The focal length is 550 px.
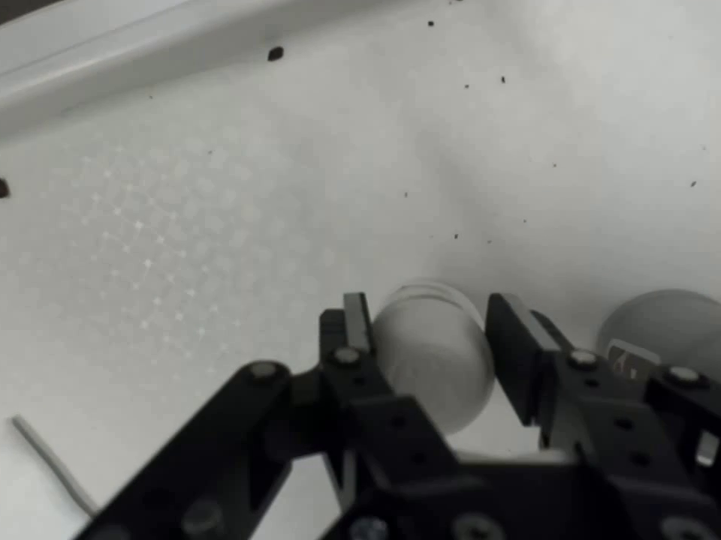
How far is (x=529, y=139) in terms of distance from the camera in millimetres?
200

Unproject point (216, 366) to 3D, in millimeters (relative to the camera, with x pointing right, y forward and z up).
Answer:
(-60, 226, -40)

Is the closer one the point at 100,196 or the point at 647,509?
the point at 647,509

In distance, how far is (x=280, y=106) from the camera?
0.21 m

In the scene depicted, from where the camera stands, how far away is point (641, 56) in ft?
0.63

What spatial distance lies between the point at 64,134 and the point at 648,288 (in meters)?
0.24

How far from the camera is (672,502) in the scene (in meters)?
0.08

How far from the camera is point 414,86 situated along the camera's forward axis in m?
0.20

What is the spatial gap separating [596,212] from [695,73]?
53 millimetres

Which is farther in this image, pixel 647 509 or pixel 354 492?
pixel 354 492

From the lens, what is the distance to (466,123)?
20.3 centimetres

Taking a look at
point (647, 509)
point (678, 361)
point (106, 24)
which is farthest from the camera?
point (106, 24)

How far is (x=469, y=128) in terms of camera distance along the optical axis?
203mm

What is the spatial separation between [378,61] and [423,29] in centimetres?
1.9

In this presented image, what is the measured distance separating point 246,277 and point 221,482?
0.14 metres

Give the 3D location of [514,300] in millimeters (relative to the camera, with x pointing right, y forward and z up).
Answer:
(45, 164, -9)

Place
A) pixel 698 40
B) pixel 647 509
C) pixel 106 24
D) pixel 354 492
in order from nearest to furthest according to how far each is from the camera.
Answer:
pixel 647 509 → pixel 354 492 → pixel 698 40 → pixel 106 24

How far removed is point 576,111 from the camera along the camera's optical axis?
19.7 cm

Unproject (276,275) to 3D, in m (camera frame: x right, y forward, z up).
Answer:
(-0.034, 0.219, -0.002)

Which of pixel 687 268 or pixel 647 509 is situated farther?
pixel 687 268

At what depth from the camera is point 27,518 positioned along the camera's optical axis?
240mm

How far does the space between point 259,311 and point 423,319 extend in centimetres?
8.7

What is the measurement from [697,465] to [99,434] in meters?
0.22
